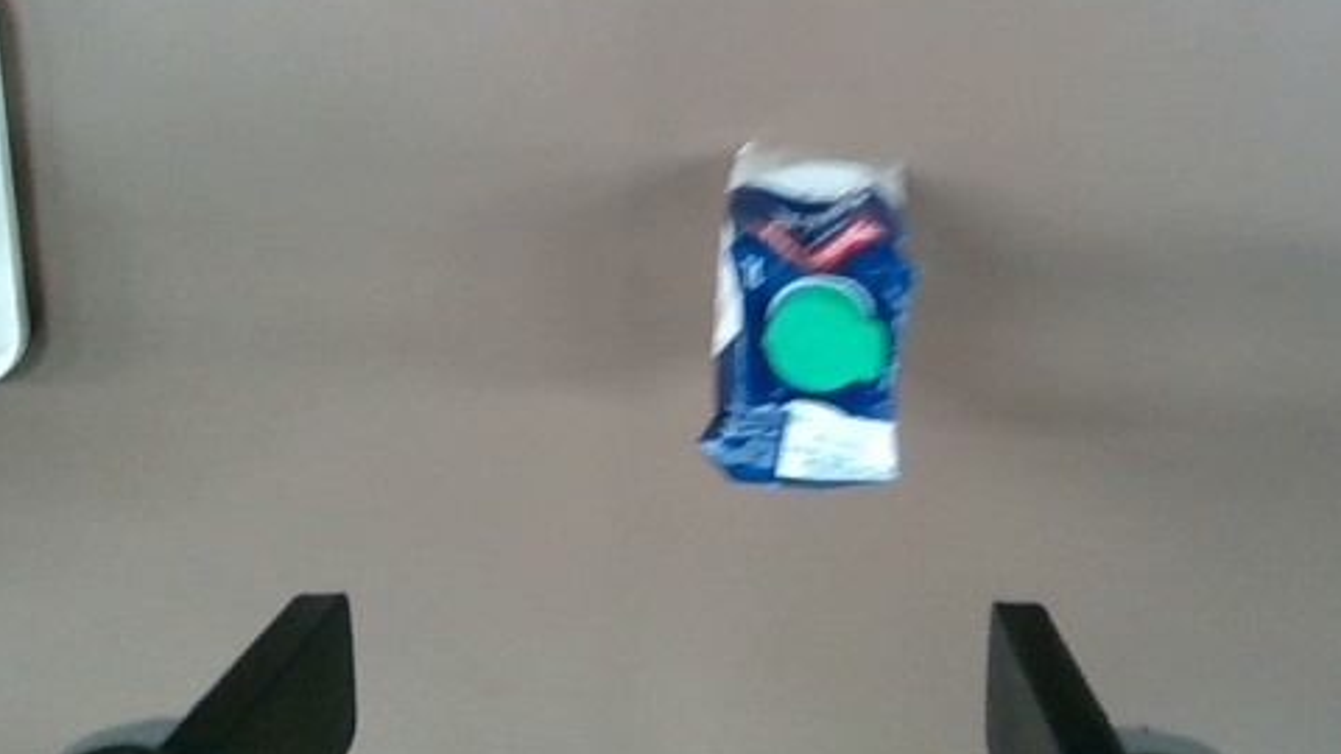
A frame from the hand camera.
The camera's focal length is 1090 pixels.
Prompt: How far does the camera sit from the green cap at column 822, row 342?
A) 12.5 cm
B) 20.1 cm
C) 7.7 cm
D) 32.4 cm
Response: D

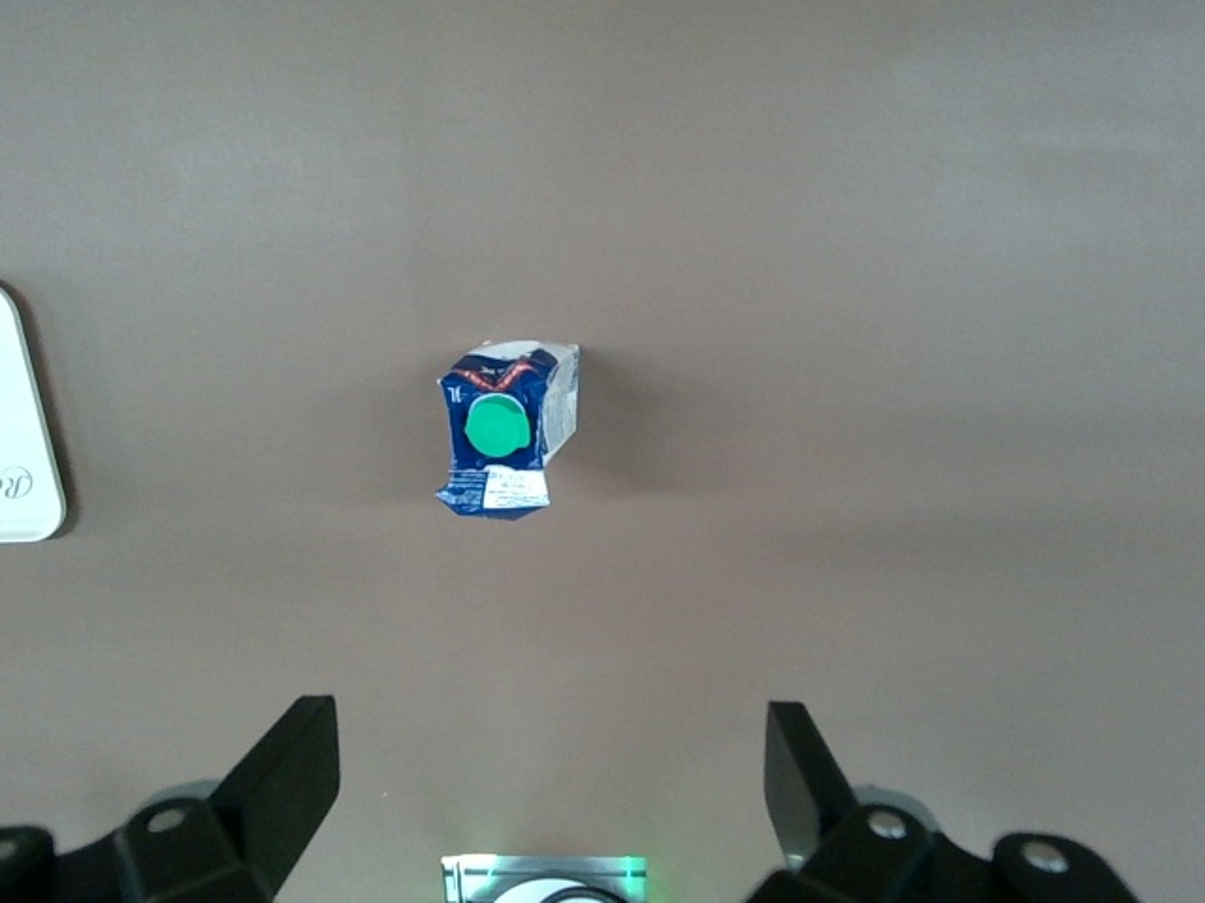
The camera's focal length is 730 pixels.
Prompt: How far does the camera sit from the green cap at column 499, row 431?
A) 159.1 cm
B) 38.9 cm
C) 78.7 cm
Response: B

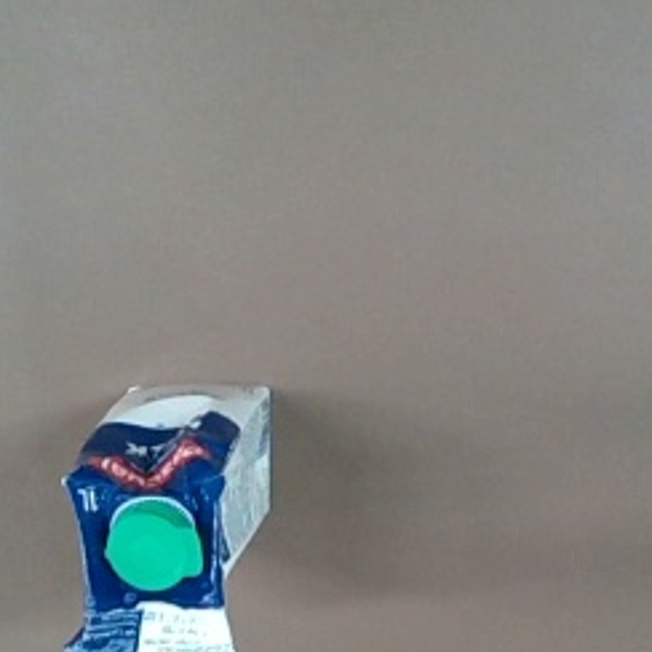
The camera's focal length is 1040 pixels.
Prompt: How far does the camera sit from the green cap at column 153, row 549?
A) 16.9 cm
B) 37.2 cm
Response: B

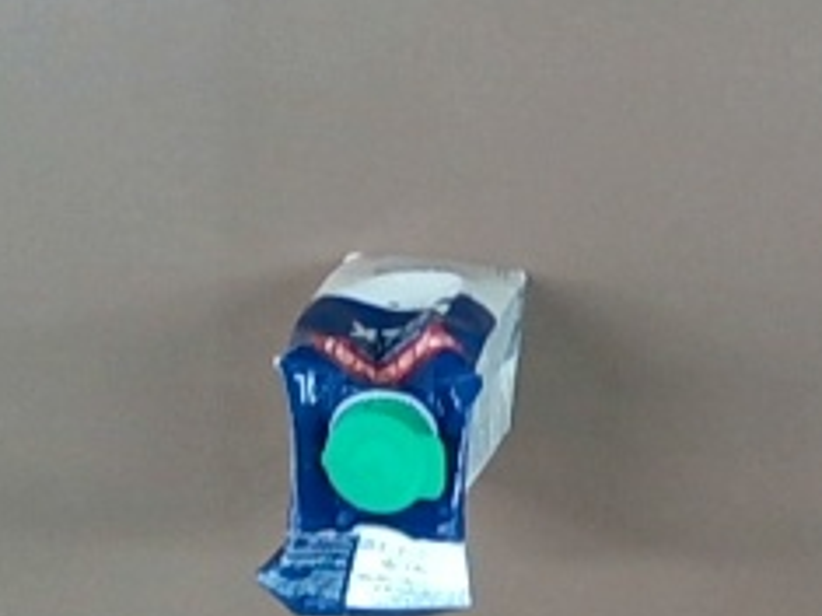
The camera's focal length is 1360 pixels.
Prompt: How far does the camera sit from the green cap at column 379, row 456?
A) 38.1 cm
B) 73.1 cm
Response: A

